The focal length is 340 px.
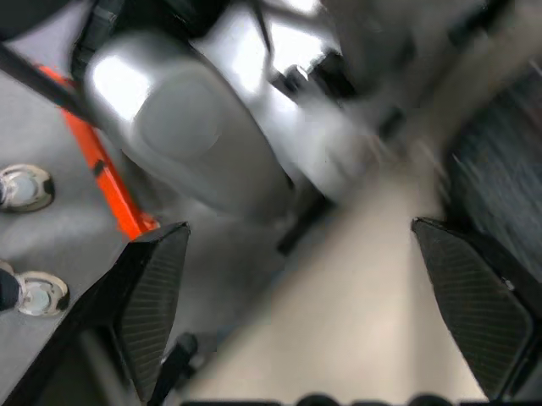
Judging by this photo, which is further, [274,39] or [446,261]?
[274,39]

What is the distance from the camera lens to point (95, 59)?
21.3 centimetres

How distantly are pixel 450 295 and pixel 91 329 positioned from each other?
0.085 m

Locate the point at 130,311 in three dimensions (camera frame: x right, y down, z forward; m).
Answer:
(-0.026, 0.021, 0.065)

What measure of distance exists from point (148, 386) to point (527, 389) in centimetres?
7.7

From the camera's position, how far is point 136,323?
0.221 feet

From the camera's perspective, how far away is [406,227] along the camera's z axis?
104 mm

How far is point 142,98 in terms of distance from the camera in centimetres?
19.8

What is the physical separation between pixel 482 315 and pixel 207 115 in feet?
0.612

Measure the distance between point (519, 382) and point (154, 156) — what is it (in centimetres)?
20.7

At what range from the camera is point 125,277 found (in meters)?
0.069

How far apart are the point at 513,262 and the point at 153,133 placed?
19.2 cm

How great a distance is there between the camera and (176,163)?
229 mm

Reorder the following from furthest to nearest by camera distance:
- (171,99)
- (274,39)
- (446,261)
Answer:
1. (274,39)
2. (171,99)
3. (446,261)

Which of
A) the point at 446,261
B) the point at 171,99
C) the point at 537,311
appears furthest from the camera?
the point at 171,99

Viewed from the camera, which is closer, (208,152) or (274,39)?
(208,152)

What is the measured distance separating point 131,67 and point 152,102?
0.025 m

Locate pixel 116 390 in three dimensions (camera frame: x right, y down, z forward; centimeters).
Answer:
(-2.9, 3.7, 6.5)

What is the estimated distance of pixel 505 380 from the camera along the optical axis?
67 mm

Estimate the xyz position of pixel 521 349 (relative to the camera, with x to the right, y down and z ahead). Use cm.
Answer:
(4.9, 2.8, 6.3)

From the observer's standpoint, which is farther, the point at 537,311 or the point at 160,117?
the point at 160,117

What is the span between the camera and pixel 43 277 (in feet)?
2.472

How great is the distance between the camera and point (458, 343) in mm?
84
